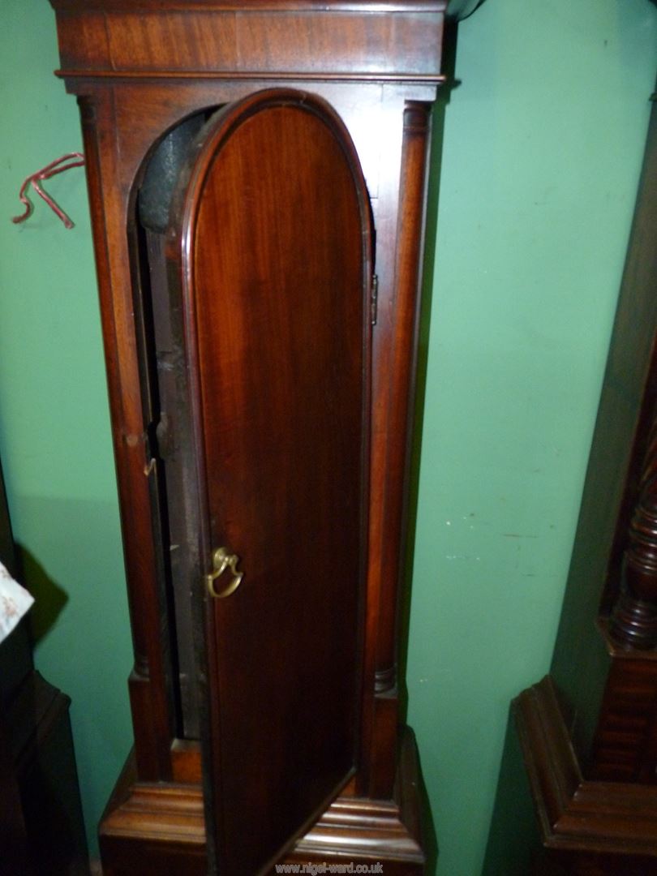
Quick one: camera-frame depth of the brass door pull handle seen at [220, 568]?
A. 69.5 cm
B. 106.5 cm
B
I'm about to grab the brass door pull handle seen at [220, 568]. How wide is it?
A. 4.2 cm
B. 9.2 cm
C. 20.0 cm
A
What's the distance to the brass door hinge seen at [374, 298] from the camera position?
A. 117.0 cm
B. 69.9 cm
A
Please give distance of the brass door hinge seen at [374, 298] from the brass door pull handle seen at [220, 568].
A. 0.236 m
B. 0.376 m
B
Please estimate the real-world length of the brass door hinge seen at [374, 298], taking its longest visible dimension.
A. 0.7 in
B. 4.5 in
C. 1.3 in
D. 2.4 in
D
